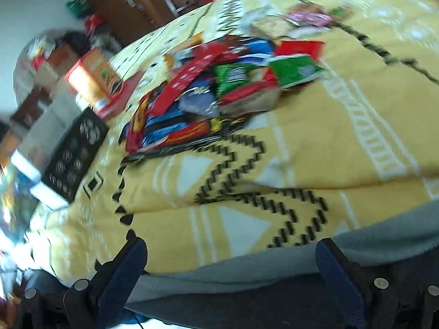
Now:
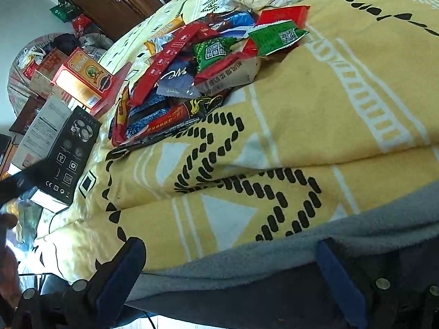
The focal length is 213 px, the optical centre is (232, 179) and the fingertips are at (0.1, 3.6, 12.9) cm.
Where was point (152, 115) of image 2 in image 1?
[171, 127]
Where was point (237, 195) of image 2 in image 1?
[253, 209]
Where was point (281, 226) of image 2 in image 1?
[290, 238]
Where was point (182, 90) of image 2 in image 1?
[201, 108]
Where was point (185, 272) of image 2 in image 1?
[195, 276]
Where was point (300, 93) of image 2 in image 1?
[315, 125]
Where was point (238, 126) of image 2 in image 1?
[260, 148]
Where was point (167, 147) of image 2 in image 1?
[188, 160]
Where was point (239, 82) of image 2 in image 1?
[261, 108]
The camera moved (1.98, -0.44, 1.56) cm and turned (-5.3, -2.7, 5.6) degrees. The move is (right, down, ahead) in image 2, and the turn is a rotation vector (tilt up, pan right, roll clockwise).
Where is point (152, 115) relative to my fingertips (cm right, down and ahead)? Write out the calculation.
Same point in image 1: (171, 127)
Lens distortion: too large to triangulate
Depth: about 19.5 cm
Right of the camera: about -7.9 cm
Down from the camera: about -6.5 cm
From the fingertips = (right, down, depth) - fingertips = (-7.9, -6.5, 19.5) - (0.1, 3.6, 12.9) = (-8.0, -10.1, 6.6) cm
If I closed now, would that point be between the fingertips? no
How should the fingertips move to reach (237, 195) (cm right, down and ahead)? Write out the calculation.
Same point in image 1: (253, 209)
Lens distortion: small
Corrected for the turn = (253, 209) rotated by (5.3, 2.7, -5.6) degrees = (265, 187)
Parallax in x = 265 - 237 = 28 px
Pixels from centre = 265 - 232 = 33 px
Depth = (focal length * move right - pixels from centre * move ahead) / parallax = (213 * 1.98 - 33 * 1.56) / 28 = (421.74 - 51.48) / 28 = 370.26 / 28 = 13.2 cm
Right of the camera = (x - centre x) * depth / focal length = (237 - 232) * 13.2 / 213 = 0.3 cm
Down from the camera = (y - centre y) * depth / focal length = (195 - 179) * 13.2 / 213 = 1.0 cm
From the fingertips = (right, down, depth) - fingertips = (0.3, 1.0, 13.2) - (0.1, 3.6, 12.9) = (0.2, -2.6, 0.3) cm
If I closed now, would that point be between the fingertips? no
